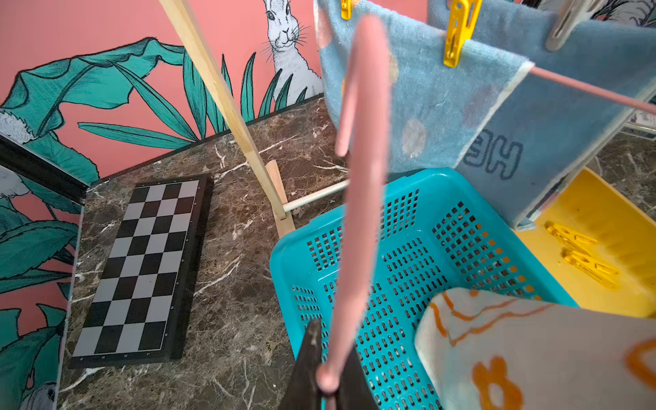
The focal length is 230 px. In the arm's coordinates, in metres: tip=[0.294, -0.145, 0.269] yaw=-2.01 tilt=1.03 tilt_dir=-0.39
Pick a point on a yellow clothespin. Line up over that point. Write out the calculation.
Yellow clothespin: pixel (459, 26)
Going straight down, the gripper lands at: (339, 345)
Offset right in the picture ≈ 0.106 m
Offset up in the picture ≈ 0.190 m
Picture right, in the arm's axes = (cos(yaw), sin(yaw)) = (cos(-2.01), sin(-2.01)) = (-0.425, -0.905)
Picture up, in the arm's axes = (-sin(yaw), cos(yaw)) = (0.905, -0.425)
Move = offset right × picture right + offset up × picture up = 0.106 × (-0.425, -0.905) + 0.190 × (0.905, -0.425) = (0.127, -0.177) m
New position = tip + move = (0.294, -0.145) + (0.127, -0.177) = (0.421, -0.322) m
Distance to move = √(0.127² + (-0.177)²) = 0.218 m
Lined up to begin with (within 0.02 m)? 0.218 ≥ 0.02, so no
